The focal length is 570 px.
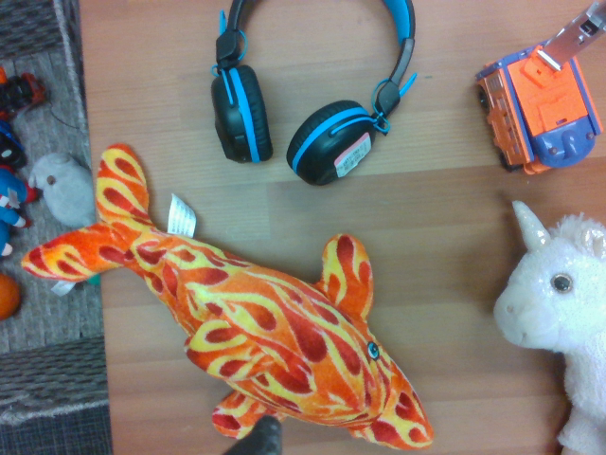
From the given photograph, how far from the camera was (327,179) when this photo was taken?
39.8 cm

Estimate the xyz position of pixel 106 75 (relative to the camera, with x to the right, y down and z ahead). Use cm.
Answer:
(-15.0, -11.1, 43.8)

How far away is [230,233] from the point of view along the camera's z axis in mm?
430

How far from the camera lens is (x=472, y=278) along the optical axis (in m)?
0.422

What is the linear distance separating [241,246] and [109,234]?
0.095 m

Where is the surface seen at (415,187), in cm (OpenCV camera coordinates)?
(8.2, -2.6, 42.2)

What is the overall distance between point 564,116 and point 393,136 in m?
0.114

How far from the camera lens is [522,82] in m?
0.367

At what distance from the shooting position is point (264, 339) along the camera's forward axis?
0.355m

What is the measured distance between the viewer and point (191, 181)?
43.3 centimetres

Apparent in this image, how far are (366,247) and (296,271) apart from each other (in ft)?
0.180

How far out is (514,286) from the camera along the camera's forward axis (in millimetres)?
372

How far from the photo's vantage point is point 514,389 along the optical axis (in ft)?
1.377

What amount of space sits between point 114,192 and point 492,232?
277mm

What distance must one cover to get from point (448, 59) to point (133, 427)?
360mm

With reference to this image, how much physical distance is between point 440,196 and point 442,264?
5.0 centimetres

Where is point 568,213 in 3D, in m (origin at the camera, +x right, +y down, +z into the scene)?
(0.192, -0.006, 0.420)

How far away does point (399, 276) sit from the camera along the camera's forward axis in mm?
423
